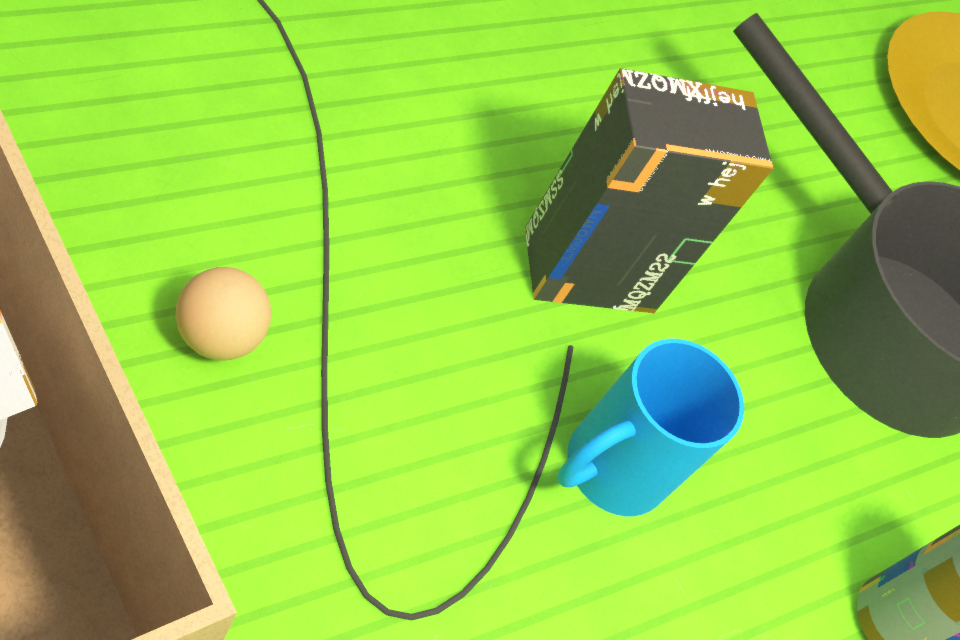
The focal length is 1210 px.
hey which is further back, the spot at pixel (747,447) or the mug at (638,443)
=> The spot at pixel (747,447).
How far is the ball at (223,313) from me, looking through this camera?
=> 0.708 metres.
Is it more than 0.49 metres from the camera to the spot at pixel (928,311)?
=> Yes.
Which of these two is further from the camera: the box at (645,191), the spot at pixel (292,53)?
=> The spot at pixel (292,53).
